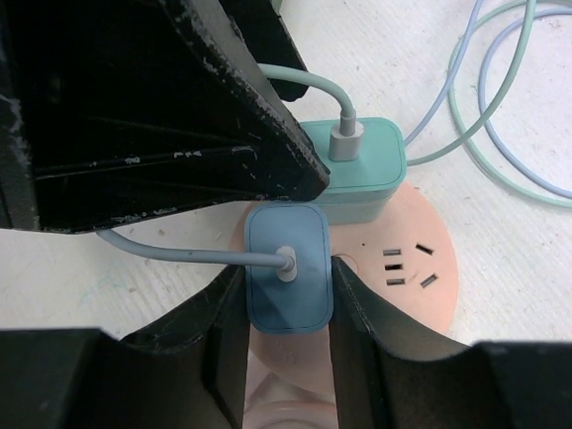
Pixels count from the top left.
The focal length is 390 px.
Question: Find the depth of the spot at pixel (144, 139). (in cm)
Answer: 8.6 cm

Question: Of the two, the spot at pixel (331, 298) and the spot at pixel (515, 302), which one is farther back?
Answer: the spot at pixel (515, 302)

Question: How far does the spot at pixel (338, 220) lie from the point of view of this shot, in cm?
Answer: 16.0 cm

